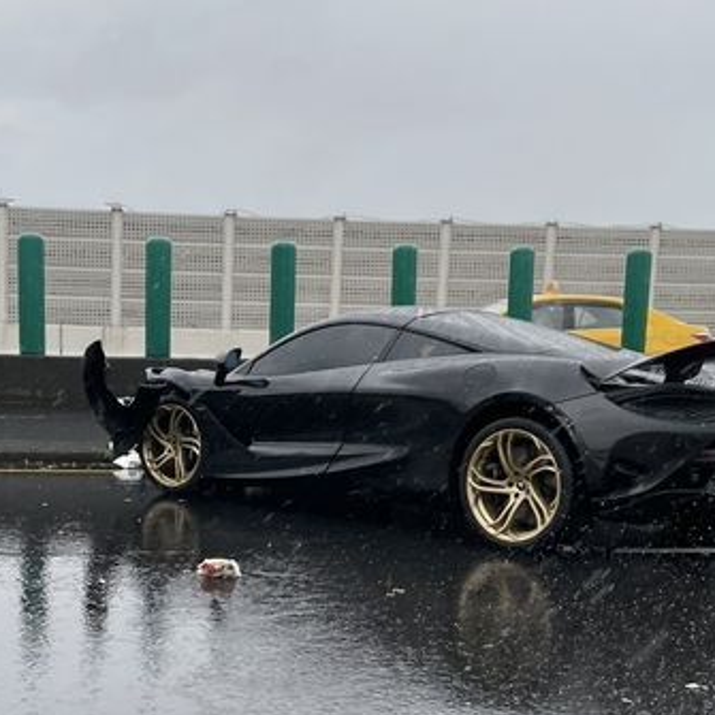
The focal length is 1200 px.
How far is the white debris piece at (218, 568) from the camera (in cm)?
587.1
